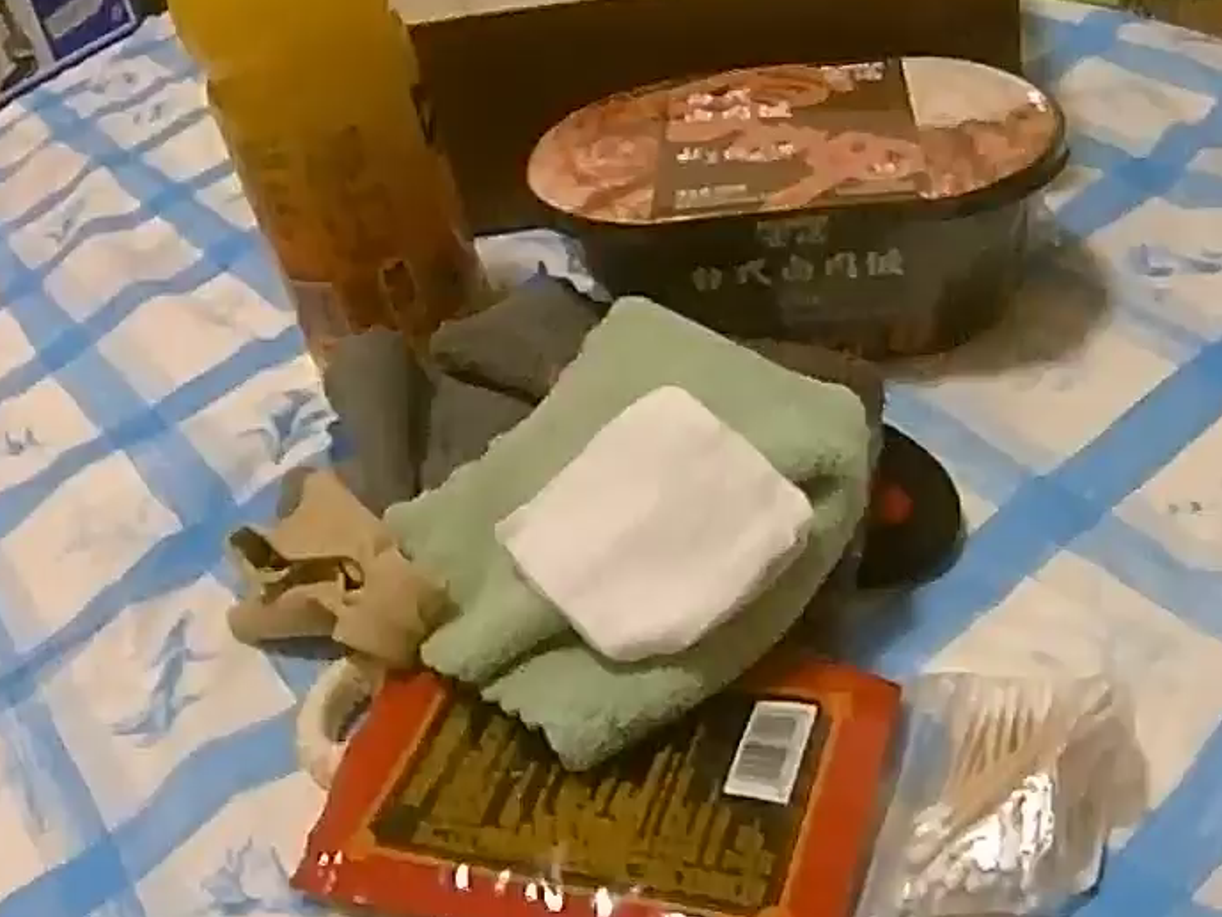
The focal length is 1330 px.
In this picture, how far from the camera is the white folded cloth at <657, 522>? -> About 38.2 centimetres from the camera.
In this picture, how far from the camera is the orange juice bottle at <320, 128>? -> About 46.8 centimetres from the camera.
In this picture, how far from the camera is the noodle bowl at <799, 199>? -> About 45.4 centimetres from the camera.
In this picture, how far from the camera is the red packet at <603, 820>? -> About 36.7 centimetres from the camera.
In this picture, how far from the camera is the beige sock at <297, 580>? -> About 43.6 centimetres from the camera.
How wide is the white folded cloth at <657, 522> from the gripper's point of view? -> I'd say 7.3 centimetres.
